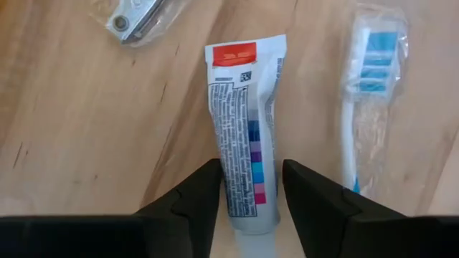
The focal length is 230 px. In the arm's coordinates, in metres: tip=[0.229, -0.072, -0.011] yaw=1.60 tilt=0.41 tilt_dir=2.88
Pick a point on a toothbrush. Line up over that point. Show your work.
Toothbrush: pixel (376, 64)
Going straight down, the gripper lands at: (252, 171)
Error right in the image ~ 0.054 m
Error up in the image ~ 0.048 m
Image right, in the arm's axes = (cos(yaw), sin(yaw)) = (cos(1.60), sin(1.60)) = (-0.029, 1.000)
Image up, in the arm's axes = (-sin(yaw), cos(yaw)) = (-1.000, -0.029)
Move = error right * image right + error up * image up = 0.054 * (-0.029, 1.000) + 0.048 * (-1.000, -0.029) = (-0.050, 0.053) m
New position = tip + move = (0.229, -0.072) + (-0.050, 0.053) = (0.179, -0.019) m
Distance to move = sqrt((-0.050)**2 + 0.053**2) = 0.073 m
Lined up already (within 0.02 m)? 0.073 >= 0.02, so no
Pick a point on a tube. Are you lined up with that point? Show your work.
Tube: pixel (243, 129)
Going straight down, the gripper lands at: (252, 171)
Error right in the image ~ -0.007 m
Error up in the image ~ 0.019 m
Image right, in the arm's axes = (cos(yaw), sin(yaw)) = (cos(1.60), sin(1.60)) = (-0.029, 1.000)
Image up, in the arm's axes = (-sin(yaw), cos(yaw)) = (-1.000, -0.029)
Move = error right * image right + error up * image up = -0.007 * (-0.029, 1.000) + 0.019 * (-1.000, -0.029) = (-0.019, -0.008) m
New position = tip + move = (0.229, -0.072) + (-0.019, -0.008) = (0.210, -0.080) m
Distance to move = sqrt((-0.019)**2 + (-0.008)**2) = 0.021 m
Lined up (within 0.02 m)? 0.021 >= 0.02, so no
